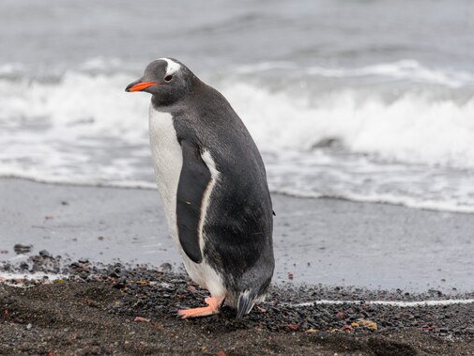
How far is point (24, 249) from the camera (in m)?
11.480
